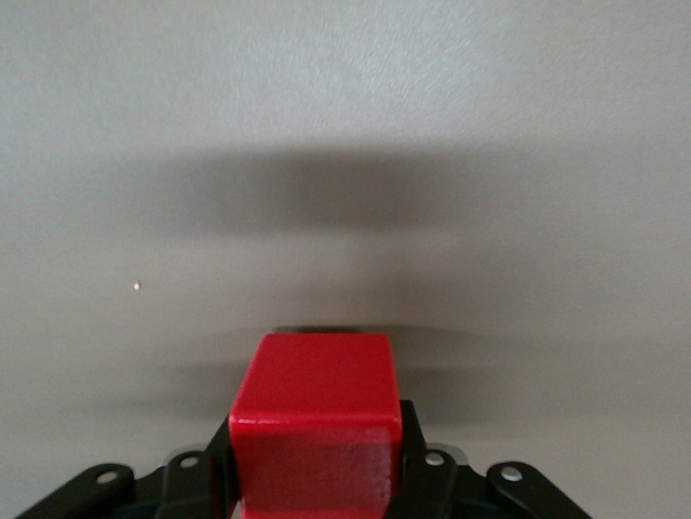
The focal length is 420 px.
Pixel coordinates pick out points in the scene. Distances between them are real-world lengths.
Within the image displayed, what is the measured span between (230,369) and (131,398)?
49mm

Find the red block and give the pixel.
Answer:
(316, 377)

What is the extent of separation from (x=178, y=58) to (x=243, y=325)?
0.332 ft

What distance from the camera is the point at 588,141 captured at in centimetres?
14.7

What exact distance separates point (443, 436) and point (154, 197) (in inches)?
6.19

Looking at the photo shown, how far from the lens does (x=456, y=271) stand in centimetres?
16.3

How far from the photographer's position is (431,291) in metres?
0.166

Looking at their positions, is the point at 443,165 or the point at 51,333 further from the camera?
the point at 51,333

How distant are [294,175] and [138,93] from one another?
61 millimetres

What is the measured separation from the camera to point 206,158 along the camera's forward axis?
151 millimetres

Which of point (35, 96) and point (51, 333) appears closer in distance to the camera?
point (35, 96)

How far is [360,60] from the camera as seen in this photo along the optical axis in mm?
140

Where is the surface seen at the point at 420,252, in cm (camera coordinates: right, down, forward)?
(2.7, -0.4, 16.1)

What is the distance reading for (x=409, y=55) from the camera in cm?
13.9

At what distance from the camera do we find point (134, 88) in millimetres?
144

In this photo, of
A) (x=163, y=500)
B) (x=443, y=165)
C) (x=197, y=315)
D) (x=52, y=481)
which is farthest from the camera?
(x=52, y=481)

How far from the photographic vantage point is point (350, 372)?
14.0cm

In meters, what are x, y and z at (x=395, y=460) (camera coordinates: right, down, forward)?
(0.014, 0.058, 0.122)
